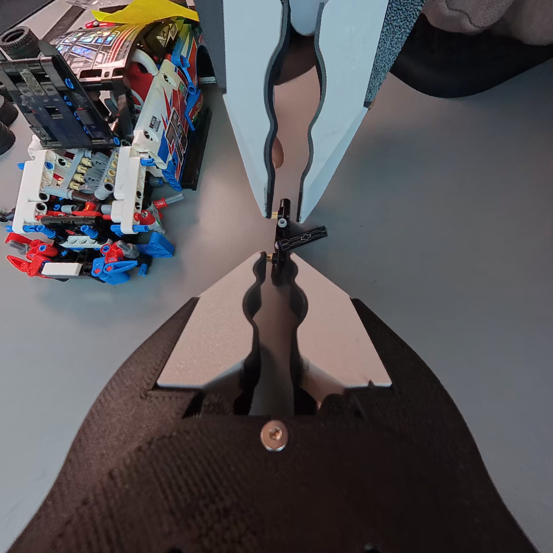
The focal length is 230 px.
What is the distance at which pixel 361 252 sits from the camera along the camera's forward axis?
167mm

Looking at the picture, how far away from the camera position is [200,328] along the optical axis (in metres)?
0.08

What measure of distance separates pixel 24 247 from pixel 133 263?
0.09m

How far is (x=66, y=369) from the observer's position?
0.15 meters

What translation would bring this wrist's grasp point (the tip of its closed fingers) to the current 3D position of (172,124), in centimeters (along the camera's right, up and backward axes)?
(-8.3, 10.7, -3.3)

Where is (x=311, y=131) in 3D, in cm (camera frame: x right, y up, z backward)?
(1.7, 7.1, -11.3)

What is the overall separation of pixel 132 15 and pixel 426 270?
0.28 meters

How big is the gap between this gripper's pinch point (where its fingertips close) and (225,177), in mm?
99

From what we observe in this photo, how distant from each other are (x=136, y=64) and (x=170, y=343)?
0.23 m

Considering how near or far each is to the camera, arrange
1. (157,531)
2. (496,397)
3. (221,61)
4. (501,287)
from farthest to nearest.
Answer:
(501,287)
(496,397)
(221,61)
(157,531)

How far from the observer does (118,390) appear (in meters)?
0.06

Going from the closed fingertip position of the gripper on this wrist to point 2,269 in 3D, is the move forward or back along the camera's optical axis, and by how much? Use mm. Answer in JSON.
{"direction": "forward", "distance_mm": 36}

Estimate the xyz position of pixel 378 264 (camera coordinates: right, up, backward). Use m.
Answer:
(0.071, 0.008, -0.162)

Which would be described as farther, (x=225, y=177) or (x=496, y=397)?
(x=225, y=177)

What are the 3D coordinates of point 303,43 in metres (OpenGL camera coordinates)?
(0.016, 0.134, -0.133)

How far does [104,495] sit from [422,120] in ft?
0.96

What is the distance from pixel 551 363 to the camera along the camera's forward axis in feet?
0.43

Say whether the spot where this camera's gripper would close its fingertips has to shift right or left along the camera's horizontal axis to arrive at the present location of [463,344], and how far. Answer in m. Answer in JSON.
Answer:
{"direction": "right", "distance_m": 0.111}

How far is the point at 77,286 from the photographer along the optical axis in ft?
0.58

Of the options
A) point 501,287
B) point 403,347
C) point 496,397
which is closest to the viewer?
point 403,347

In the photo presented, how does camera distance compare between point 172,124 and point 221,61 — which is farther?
point 172,124

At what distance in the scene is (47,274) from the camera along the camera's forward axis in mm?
152

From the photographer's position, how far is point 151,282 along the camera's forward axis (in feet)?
0.57

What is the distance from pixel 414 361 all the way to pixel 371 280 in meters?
0.09

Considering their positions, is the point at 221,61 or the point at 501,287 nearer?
the point at 221,61

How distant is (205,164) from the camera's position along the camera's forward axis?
0.21m

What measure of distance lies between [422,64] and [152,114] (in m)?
0.24
